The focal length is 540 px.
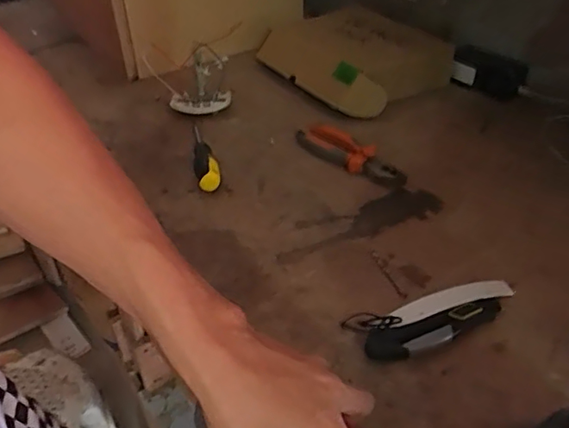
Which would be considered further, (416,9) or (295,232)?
(416,9)

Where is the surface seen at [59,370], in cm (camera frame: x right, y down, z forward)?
(-40.1, 27.8, 96.0)

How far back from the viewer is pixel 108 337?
1.20m

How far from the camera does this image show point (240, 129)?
854 mm

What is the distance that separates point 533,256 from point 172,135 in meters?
0.53

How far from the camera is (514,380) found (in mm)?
482

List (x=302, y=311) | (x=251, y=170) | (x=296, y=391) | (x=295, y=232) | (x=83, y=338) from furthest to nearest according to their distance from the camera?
(x=83, y=338) > (x=251, y=170) > (x=295, y=232) > (x=302, y=311) > (x=296, y=391)

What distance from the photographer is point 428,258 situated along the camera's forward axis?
608mm

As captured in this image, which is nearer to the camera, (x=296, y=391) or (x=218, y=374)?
(x=218, y=374)

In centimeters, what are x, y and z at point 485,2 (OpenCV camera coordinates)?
(34.9, -36.7, 93.7)

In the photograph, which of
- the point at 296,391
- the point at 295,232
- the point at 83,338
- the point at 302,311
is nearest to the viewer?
the point at 296,391

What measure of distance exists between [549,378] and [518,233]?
0.21m

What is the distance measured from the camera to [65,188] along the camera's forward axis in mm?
298

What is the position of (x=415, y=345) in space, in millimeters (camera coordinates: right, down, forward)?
(119, 120, 491)

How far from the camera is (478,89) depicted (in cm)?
95.3

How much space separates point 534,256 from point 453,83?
447 mm

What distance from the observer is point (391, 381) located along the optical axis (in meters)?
0.48

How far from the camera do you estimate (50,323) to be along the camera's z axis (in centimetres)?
157.9

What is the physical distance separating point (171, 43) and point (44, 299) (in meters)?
1.01

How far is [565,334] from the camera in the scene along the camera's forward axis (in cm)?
51.4

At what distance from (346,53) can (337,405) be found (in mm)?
790

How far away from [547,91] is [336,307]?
0.62 m

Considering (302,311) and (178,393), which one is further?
(178,393)
